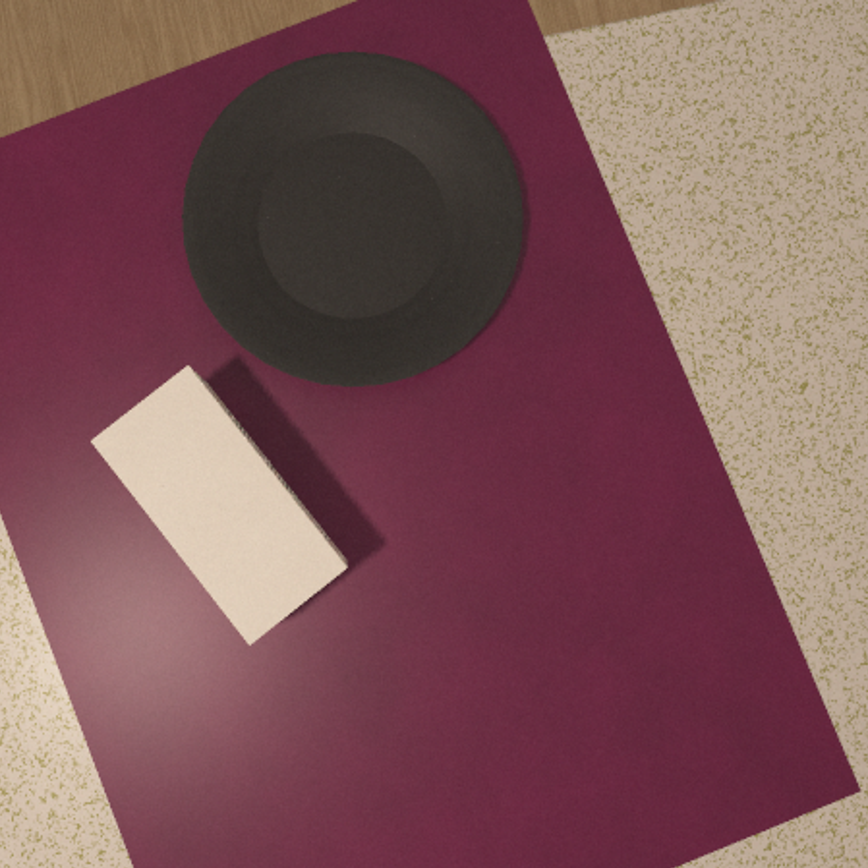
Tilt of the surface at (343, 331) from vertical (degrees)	67
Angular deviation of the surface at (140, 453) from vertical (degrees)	90
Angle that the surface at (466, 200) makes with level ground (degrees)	22
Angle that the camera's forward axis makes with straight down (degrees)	7
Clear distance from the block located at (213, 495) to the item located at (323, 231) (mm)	27
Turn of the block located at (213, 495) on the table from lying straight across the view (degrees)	51
